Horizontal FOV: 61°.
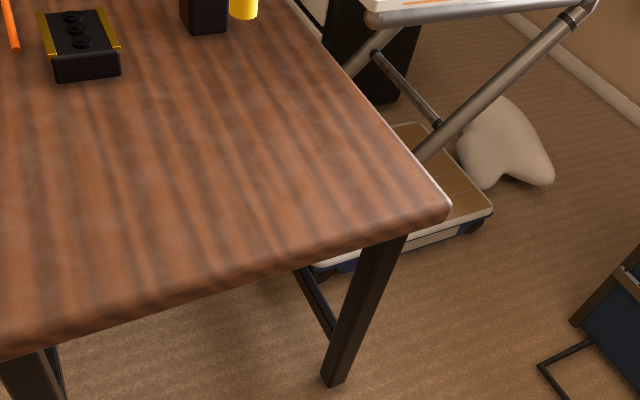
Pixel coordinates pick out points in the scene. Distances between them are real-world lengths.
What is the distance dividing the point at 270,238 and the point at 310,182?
0.476ft

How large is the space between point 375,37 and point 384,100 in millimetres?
713

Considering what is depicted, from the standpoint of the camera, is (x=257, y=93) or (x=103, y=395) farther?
(x=103, y=395)

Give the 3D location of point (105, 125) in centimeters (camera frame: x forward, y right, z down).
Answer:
(95.4, -37.6, -13.1)

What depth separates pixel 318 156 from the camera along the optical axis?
0.987 meters

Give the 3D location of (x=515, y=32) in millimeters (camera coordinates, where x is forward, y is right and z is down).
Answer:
(3148, 1130, -968)

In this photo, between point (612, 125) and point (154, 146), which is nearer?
point (154, 146)

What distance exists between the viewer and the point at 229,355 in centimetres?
153.1

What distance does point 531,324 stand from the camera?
1.766 meters

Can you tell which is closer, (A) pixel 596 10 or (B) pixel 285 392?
(B) pixel 285 392

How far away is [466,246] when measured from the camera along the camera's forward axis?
1.953m

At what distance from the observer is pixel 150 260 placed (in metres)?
0.780

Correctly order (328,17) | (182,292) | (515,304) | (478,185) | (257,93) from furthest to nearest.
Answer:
(478,185) → (328,17) → (515,304) → (257,93) → (182,292)

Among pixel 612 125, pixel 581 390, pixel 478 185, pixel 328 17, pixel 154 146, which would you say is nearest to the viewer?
pixel 154 146

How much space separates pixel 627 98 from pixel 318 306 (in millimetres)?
2102

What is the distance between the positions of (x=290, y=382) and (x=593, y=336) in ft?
3.189

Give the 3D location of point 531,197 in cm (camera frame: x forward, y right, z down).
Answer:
(218.9, 85.0, -1.0)

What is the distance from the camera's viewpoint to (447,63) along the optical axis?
2.794m

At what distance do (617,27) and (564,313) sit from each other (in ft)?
5.280

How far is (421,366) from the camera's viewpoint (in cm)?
160.1

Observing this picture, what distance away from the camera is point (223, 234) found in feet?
2.730

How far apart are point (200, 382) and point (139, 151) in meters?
0.789

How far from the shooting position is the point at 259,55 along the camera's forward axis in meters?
1.178
